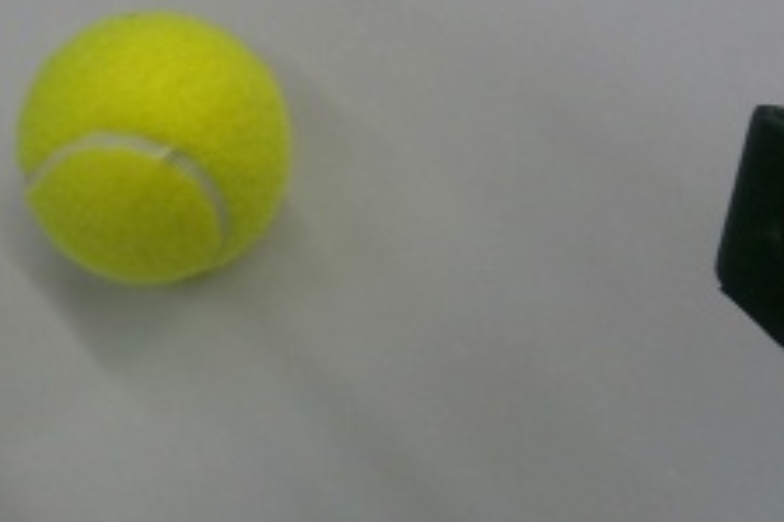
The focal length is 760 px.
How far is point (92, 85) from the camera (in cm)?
16.5
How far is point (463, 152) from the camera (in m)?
0.23
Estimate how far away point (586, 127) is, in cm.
22.8
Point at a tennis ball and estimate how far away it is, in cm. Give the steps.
Position in the image: (152, 124)
Edges: (154, 12), (154, 282)
Span in the image = 282 - 12 = 270 px
Physical span ≈ 6.2 cm
Distance from the camera = focal length × physical span / span in the image = 760 × 6.2 / 270 = 17.5 cm
